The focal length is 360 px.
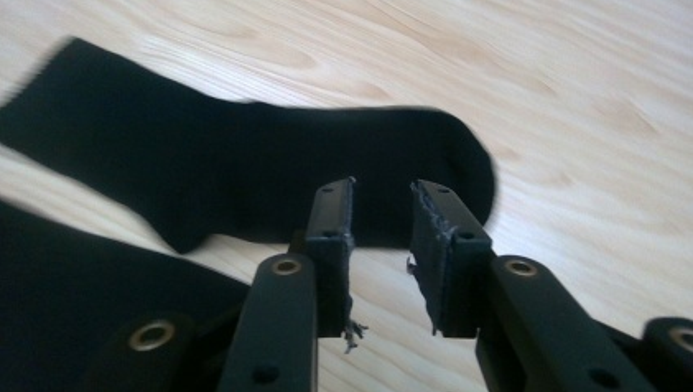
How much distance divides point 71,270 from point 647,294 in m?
0.289

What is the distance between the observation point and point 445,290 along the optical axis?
3.09 inches

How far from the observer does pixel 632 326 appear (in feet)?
0.596

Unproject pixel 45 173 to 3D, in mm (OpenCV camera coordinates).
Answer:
(-152, -11, 178)

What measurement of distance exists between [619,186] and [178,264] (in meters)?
0.250

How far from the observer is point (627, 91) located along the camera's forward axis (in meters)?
0.242

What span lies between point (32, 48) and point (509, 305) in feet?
0.890

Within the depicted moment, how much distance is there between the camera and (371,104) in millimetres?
214

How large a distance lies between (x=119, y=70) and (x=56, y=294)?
0.124 meters

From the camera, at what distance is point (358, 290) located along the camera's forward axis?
17.4cm

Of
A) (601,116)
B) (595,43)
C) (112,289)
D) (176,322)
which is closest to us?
(176,322)

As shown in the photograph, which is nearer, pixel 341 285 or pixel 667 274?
pixel 341 285

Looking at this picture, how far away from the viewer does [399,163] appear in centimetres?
20.1

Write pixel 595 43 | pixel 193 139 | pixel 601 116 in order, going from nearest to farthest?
pixel 193 139
pixel 601 116
pixel 595 43

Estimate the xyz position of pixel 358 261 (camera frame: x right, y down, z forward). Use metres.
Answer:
(0.006, 0.032, 0.179)

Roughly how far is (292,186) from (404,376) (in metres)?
0.106

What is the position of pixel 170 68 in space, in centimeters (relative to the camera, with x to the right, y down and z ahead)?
(-10.3, -7.5, 20.8)

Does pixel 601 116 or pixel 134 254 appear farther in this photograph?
pixel 601 116

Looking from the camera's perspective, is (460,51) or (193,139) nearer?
(193,139)

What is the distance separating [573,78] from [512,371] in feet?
0.797

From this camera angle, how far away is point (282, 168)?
0.192 metres

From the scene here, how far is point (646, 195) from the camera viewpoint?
0.213 m

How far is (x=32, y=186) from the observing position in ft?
0.575
